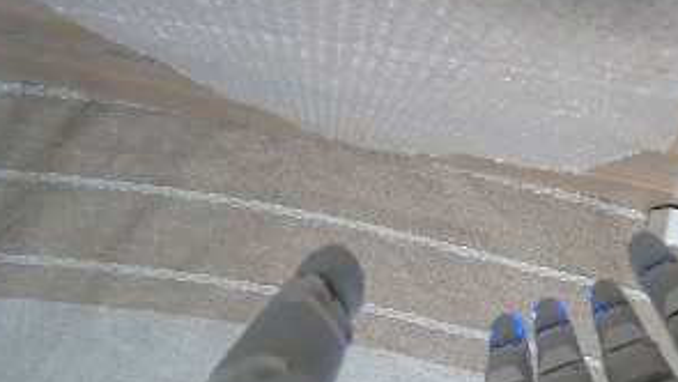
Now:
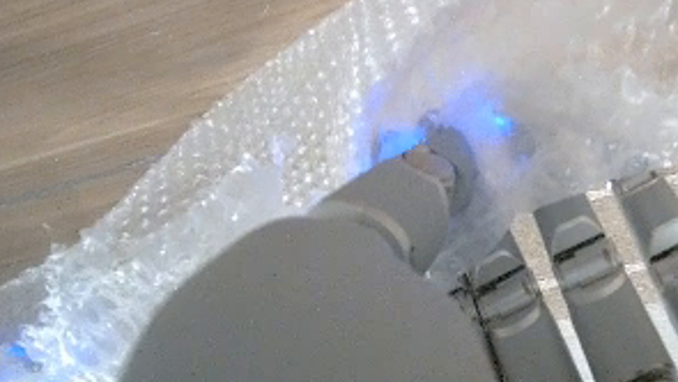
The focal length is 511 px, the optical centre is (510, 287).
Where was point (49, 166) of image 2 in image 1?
out of view
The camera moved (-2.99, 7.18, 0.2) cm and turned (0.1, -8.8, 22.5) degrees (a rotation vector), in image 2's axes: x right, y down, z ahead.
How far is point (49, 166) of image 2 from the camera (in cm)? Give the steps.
In image 1: out of view, so can't triangulate
Depth by eye ≈ 45.5 cm
